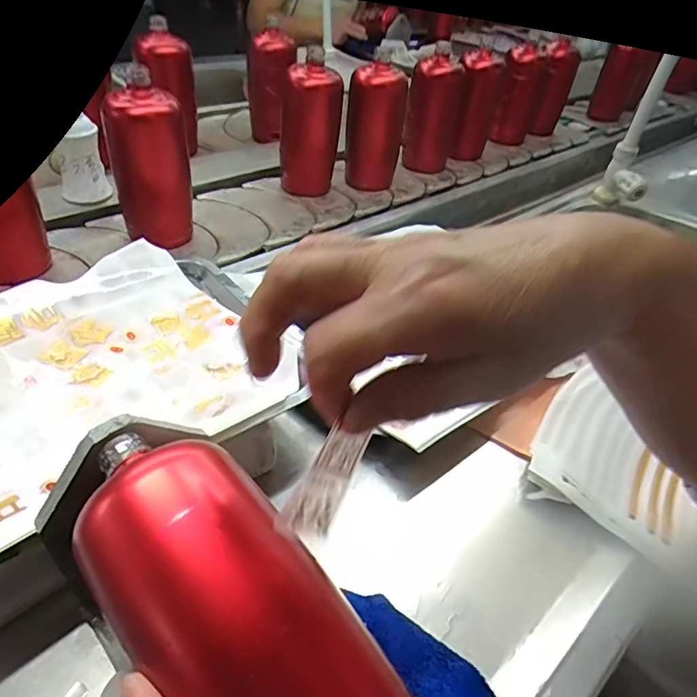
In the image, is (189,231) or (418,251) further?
(189,231)

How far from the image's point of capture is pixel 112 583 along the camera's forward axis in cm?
21.6

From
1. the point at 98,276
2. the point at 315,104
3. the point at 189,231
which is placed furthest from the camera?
the point at 315,104

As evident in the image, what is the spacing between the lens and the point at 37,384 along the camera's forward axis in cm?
40.1

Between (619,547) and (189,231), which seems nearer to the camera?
(619,547)

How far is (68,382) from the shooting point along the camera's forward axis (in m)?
0.41

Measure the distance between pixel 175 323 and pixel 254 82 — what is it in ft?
2.00

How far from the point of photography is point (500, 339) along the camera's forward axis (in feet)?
0.54

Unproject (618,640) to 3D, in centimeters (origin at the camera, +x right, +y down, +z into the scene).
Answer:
(16.7, 18.0, 31.6)

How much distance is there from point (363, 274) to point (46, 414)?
315 millimetres

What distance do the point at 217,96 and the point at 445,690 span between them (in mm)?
1740

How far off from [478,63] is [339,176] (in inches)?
15.82

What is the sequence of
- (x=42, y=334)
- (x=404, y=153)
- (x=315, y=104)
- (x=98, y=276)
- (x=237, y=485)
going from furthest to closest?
1. (x=404, y=153)
2. (x=315, y=104)
3. (x=98, y=276)
4. (x=42, y=334)
5. (x=237, y=485)

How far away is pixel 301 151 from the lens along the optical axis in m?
0.75

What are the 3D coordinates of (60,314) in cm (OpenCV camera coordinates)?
(-26.4, -3.1, 46.7)

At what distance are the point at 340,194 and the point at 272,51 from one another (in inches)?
11.06

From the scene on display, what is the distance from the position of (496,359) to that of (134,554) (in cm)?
17.2

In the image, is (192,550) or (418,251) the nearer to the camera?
(418,251)

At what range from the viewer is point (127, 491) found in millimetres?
234

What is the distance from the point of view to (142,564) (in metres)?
0.22

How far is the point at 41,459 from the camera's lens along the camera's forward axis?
0.34m

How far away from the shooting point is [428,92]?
0.83 metres

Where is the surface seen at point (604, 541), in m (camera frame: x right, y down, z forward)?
(0.185, 0.139, 0.369)
